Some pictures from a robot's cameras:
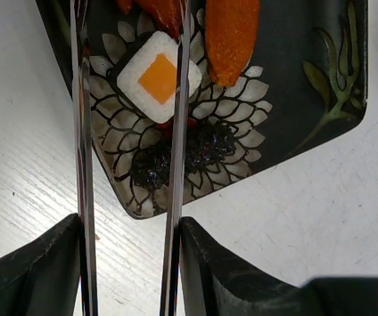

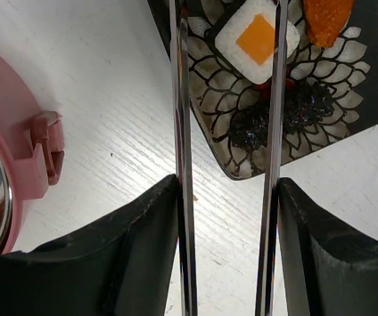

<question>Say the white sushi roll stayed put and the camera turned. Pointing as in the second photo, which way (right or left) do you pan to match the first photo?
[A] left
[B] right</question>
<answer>B</answer>
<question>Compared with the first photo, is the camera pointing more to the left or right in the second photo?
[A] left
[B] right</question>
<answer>A</answer>
